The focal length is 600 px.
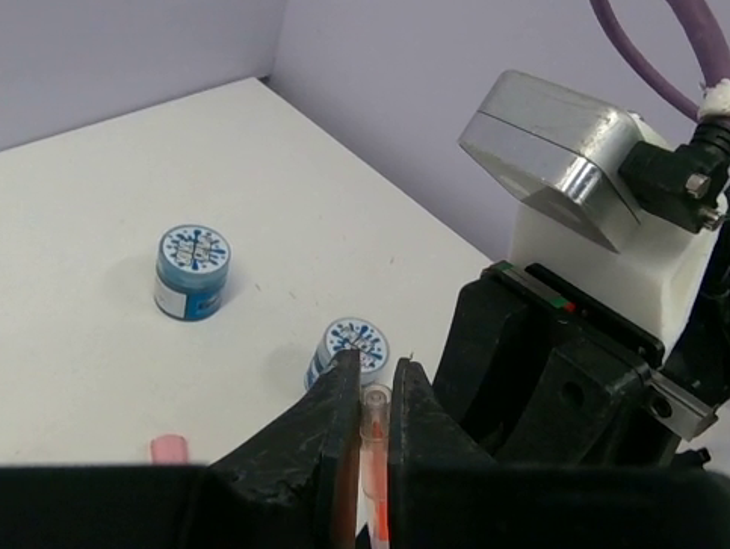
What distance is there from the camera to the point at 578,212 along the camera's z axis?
14.2cm

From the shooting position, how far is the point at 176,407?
52.2 cm

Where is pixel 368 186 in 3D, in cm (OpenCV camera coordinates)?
(0.5, -11.9, 82.1)

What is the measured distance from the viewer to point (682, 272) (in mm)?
152

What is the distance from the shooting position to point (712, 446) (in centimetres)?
46.0

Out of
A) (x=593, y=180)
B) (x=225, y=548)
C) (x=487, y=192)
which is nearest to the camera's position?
(x=225, y=548)

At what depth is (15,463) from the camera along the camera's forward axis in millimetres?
453

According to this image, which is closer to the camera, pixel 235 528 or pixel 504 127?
pixel 235 528

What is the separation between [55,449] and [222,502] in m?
0.50

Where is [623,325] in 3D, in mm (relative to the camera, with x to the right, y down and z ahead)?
(72, 14, 159)

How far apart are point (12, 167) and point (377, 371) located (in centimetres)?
44.4

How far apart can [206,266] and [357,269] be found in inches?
8.17

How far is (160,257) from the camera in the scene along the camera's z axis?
54.5 centimetres

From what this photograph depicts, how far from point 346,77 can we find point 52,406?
0.58m

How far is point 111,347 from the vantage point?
1.776 ft

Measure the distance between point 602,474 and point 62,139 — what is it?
0.77 metres

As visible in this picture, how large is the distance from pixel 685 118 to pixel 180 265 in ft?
1.77

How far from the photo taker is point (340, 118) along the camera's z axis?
2.966ft

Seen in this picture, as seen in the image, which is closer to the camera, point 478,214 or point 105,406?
point 105,406

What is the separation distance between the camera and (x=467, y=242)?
0.81 meters

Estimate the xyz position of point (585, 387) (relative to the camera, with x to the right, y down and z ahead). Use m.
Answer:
(0.056, 0.029, 0.146)

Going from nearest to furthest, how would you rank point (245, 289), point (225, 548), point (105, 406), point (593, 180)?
1. point (225, 548)
2. point (593, 180)
3. point (105, 406)
4. point (245, 289)

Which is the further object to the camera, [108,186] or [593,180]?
[108,186]
